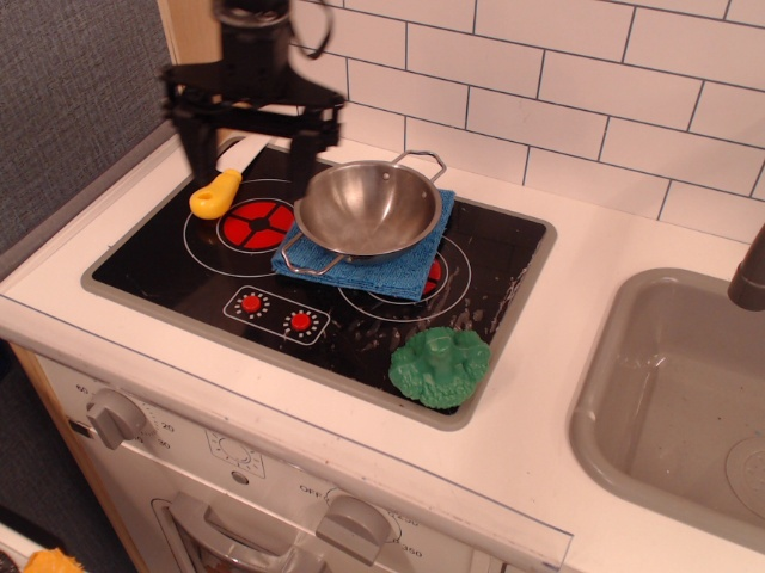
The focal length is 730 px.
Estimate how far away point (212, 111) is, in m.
0.405
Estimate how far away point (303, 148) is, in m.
0.405
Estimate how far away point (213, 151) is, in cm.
43.5
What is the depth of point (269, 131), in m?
0.411
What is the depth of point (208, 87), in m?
0.389
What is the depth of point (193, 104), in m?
0.401
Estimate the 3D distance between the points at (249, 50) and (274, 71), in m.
0.016
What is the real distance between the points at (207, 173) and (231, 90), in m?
0.062
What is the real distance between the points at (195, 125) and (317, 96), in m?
0.070
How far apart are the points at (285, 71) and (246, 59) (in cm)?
3.6
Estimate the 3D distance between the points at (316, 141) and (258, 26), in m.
0.071
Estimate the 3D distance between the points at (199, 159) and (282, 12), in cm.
10.2
